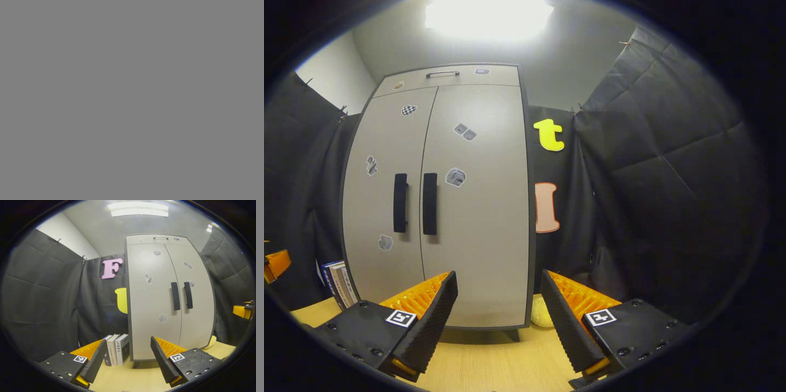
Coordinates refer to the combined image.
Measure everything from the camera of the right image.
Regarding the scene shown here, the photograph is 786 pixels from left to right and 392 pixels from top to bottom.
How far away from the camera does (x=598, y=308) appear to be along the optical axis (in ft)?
0.258

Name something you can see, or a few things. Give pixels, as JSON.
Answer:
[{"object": "wooden table", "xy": [487, 359]}]

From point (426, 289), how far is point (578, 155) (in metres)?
1.216

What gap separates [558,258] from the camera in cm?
104.8

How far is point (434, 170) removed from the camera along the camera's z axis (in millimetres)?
352

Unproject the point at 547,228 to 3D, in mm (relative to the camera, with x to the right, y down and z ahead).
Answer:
(139, 227, 1049)

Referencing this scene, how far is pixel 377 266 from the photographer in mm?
287

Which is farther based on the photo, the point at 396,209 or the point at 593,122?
the point at 593,122

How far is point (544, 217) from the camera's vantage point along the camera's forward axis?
1051mm

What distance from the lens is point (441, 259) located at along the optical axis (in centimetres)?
33.2

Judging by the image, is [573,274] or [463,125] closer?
[463,125]

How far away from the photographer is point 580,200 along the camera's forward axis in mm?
1116

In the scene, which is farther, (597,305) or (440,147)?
(440,147)

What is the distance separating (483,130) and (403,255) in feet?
1.293

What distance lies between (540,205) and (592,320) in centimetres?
99.5

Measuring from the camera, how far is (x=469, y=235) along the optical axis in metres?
0.354

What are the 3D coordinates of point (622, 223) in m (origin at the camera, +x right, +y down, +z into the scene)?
(0.524, 0.158, 0.820)

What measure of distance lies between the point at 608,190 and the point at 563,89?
104.1cm
